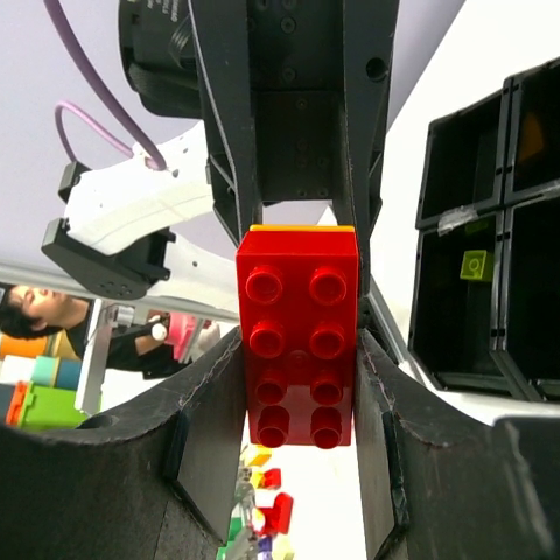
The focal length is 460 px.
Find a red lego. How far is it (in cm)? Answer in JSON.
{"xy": [298, 273], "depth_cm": 12.3}
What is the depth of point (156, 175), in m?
0.368
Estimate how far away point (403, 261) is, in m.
0.676
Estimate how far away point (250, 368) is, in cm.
13.4
